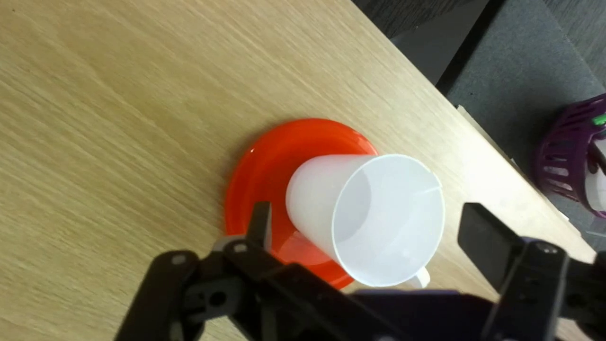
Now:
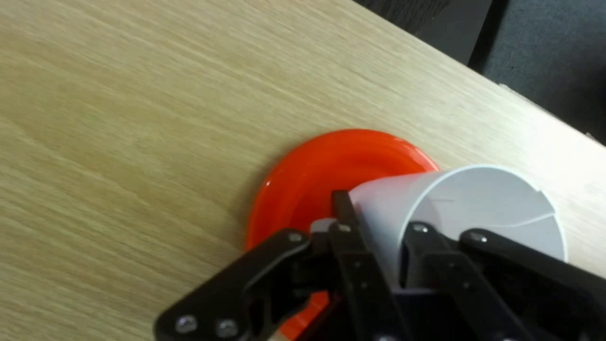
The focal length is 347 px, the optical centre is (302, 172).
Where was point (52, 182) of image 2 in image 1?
[113, 120]
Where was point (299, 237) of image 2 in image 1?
on the gripper
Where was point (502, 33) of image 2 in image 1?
[470, 63]
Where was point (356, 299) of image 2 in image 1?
on the gripper
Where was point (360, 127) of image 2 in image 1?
[357, 125]
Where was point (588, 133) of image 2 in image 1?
[512, 159]
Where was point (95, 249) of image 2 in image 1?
[140, 181]
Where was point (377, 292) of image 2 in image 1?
on the gripper
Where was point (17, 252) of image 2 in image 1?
[76, 171]
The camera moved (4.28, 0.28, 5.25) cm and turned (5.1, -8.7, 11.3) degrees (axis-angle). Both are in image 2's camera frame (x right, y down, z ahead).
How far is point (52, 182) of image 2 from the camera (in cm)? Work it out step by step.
In image 1: (113, 120)
Lens distortion: small
Corrected for the turn = (113, 120) rotated by (-5.1, 8.7, -11.3) degrees = (174, 184)
Parallax in x = 174 - 52 = 122 px
Pixels from centre = 174 - 302 = -128 px
Depth = (focal length × move right - pixels from centre × move ahead) / parallax = (347 × 4.28 - (-128) × 5.25) / 122 = (1485.16 - (-672)) / 122 = 2157.16 / 122 = 17.7 cm
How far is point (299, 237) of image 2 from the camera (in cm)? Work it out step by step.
In image 1: it moves with the camera, so can't triangulate
Depth ≈ 11.9 cm
